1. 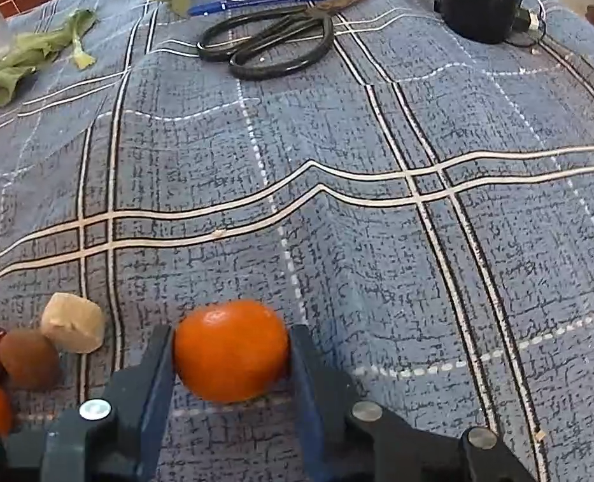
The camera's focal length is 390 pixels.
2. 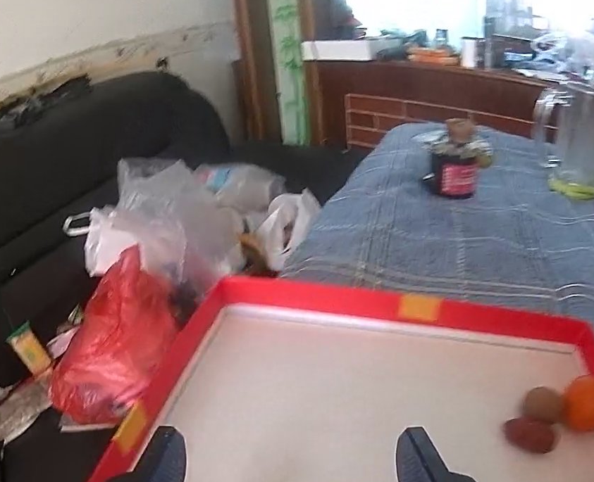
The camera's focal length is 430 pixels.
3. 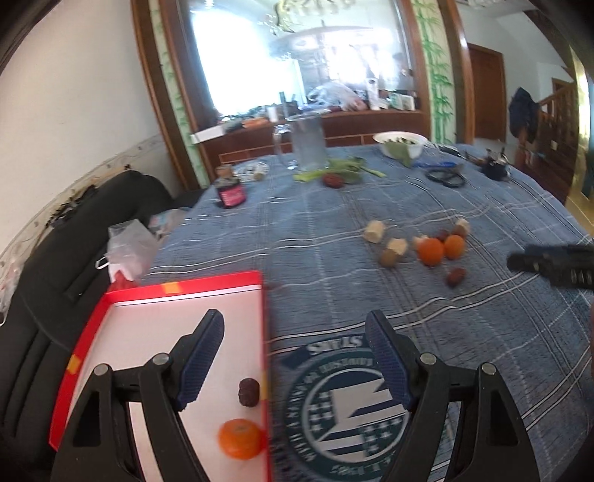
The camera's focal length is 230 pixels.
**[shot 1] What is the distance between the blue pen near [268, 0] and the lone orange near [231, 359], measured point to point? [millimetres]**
roughly 291 mm

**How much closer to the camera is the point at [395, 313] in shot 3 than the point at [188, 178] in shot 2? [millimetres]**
581 mm

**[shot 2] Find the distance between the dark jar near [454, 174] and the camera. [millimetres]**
roughly 467 mm

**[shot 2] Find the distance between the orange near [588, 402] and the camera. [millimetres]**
roughly 186 mm

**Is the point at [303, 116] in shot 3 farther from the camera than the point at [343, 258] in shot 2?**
yes

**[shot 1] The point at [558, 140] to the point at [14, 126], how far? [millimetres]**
roughly 361 mm

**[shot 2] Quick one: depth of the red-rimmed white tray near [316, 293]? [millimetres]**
roughly 284 mm

